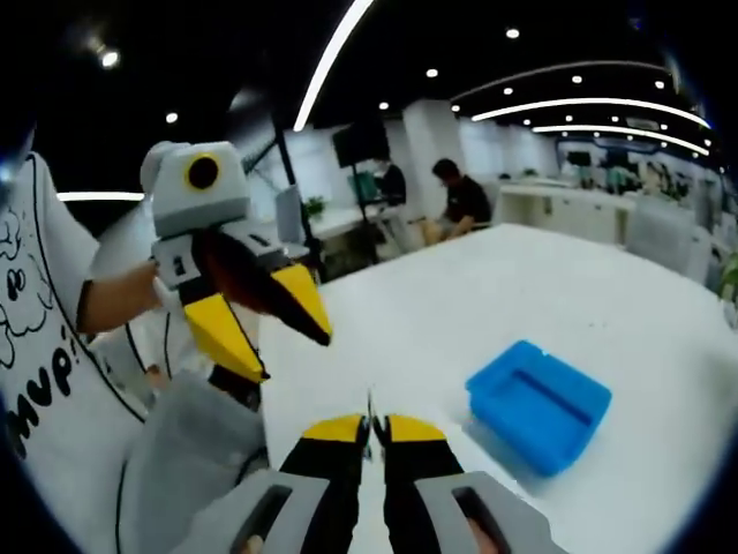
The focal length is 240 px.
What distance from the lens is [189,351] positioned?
2.653ft

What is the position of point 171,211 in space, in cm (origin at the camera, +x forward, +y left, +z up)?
(11.4, 13.3, 5.4)

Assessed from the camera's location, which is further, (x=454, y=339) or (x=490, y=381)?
(x=454, y=339)

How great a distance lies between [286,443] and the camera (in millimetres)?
290

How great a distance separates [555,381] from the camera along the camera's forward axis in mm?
248

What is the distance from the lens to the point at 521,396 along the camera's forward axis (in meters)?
0.271

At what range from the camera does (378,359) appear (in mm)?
426

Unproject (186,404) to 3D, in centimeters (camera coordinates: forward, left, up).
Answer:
(23.5, 25.5, -15.1)

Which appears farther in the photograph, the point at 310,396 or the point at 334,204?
the point at 334,204

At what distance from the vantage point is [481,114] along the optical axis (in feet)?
11.829

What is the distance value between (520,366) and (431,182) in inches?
150.95

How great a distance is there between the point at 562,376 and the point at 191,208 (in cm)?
42.4

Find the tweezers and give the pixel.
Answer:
(370, 406)

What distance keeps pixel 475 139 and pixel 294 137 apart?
3573 mm

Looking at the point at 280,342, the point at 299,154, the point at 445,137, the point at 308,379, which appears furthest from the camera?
the point at 299,154

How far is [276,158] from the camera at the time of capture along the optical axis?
11.342 ft

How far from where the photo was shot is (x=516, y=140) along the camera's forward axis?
4016 millimetres

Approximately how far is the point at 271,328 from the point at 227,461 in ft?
1.389
